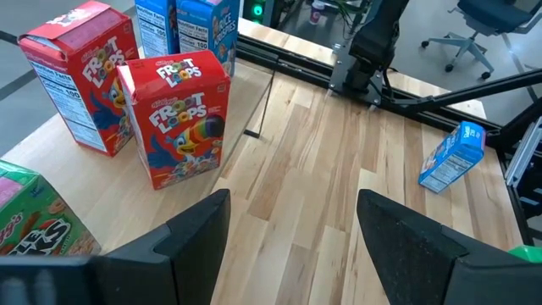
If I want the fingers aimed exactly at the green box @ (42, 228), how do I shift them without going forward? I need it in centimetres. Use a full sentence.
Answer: For the TCP to aim directly at the green box @ (42, 228), the required in-plane correction is 14.2cm to the left and 3.8cm down.
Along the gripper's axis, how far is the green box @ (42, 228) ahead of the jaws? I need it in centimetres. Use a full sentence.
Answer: The fingertips would come level with the green box @ (42, 228) after a forward move of 3.5cm.
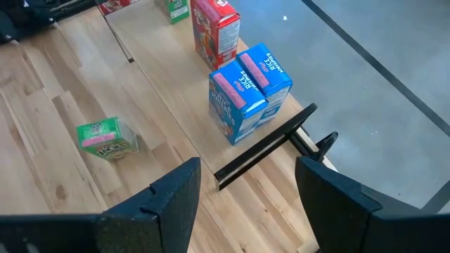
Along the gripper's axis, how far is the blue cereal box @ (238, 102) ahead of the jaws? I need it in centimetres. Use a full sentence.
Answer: The fingertips would come level with the blue cereal box @ (238, 102) after a forward move of 16.1cm.
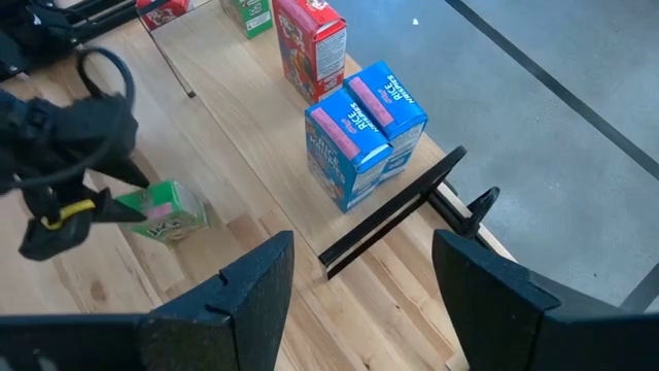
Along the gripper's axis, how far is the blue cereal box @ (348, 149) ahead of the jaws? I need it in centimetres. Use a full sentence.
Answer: The fingertips would come level with the blue cereal box @ (348, 149) after a forward move of 16.1cm.
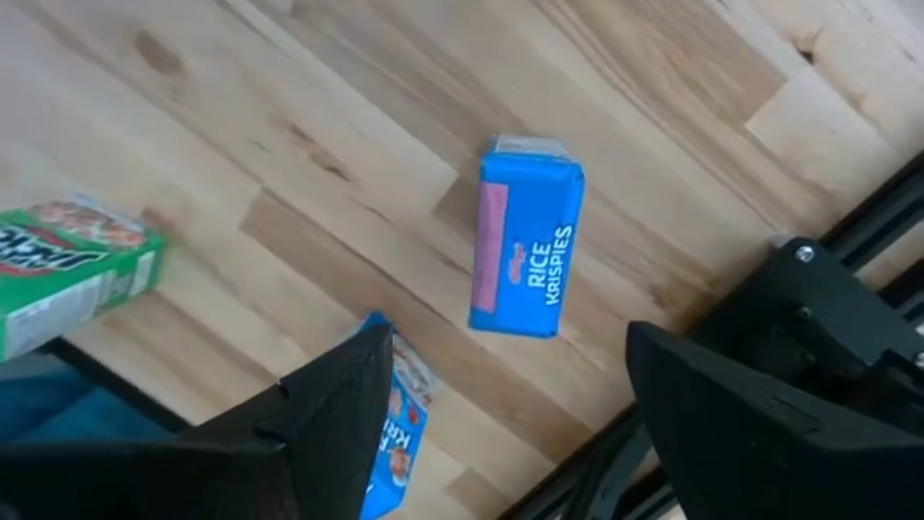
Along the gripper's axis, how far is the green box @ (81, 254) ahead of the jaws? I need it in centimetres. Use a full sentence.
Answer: The fingertips would come level with the green box @ (81, 254) after a forward move of 17.8cm.
